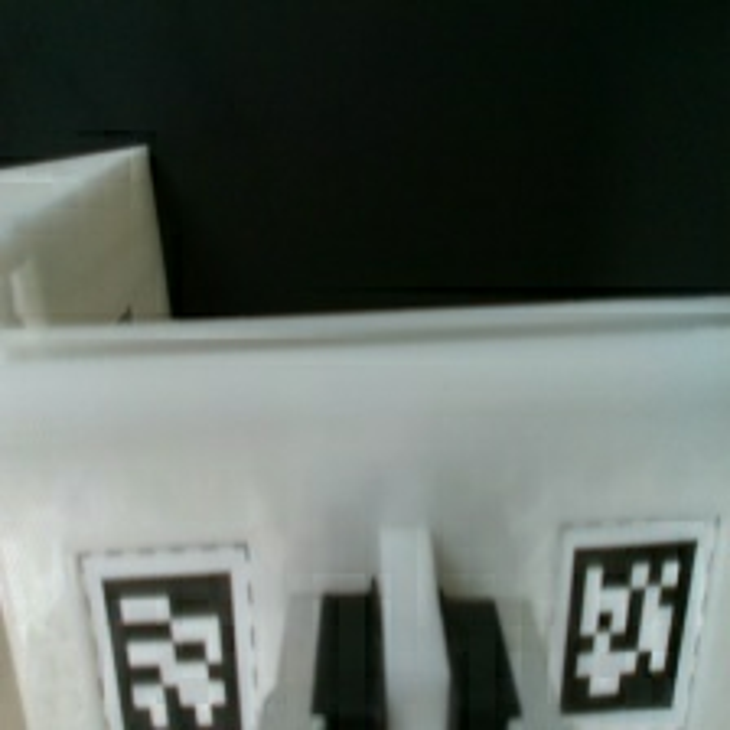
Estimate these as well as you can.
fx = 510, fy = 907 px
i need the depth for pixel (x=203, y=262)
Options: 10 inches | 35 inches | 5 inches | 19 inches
5 inches
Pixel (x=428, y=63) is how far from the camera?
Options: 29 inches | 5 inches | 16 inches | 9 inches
5 inches
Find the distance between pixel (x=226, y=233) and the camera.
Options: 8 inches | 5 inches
5 inches
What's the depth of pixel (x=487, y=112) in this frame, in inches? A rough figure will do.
5 inches.
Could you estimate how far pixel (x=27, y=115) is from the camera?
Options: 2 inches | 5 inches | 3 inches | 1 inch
5 inches
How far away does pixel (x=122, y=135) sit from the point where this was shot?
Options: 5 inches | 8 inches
5 inches
